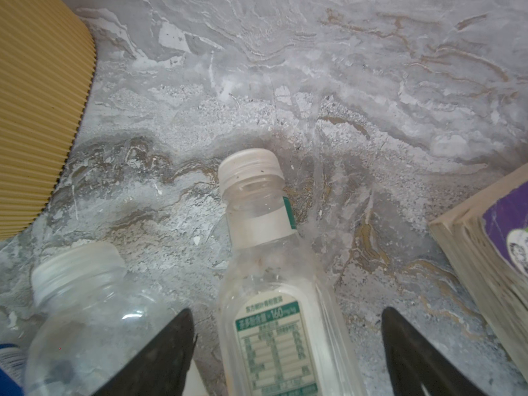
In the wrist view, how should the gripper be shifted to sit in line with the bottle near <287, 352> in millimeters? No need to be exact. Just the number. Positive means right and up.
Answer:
[1, -7]
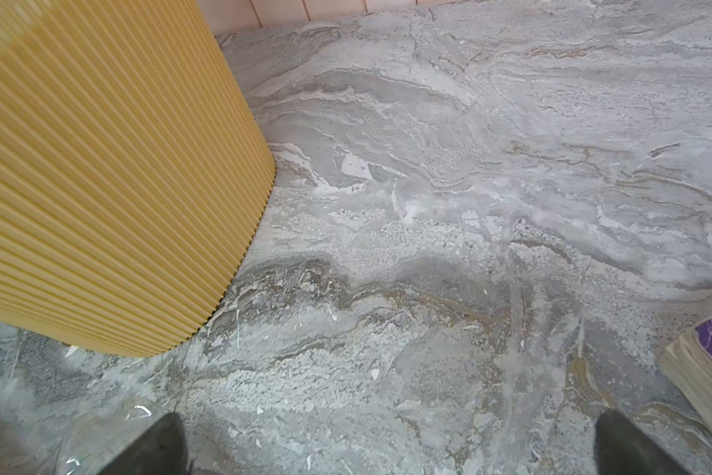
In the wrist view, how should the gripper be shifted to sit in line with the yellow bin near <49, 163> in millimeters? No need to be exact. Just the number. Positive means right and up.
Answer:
[-147, 18]
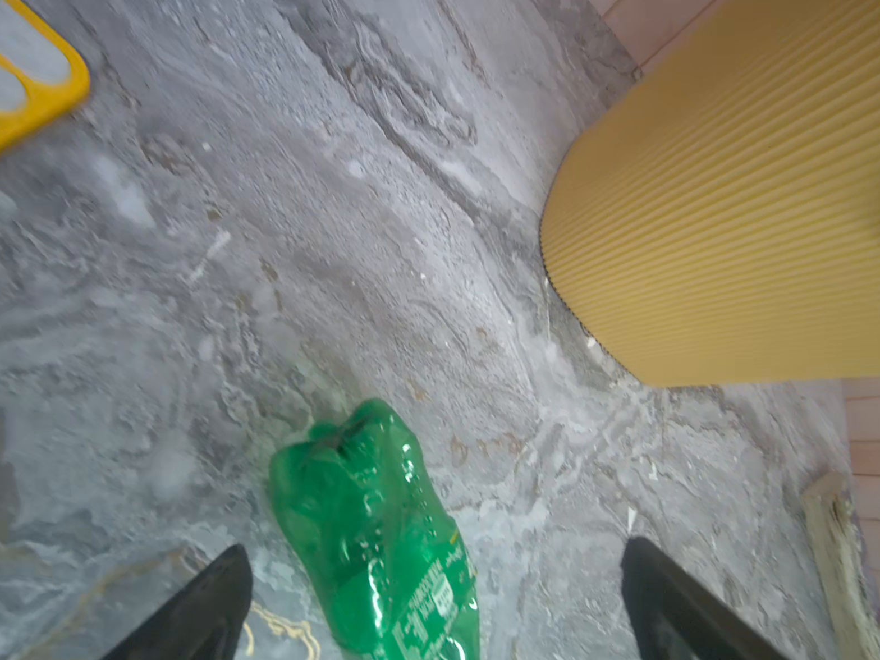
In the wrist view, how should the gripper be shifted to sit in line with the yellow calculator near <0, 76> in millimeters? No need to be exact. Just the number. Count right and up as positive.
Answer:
[-160, 110]
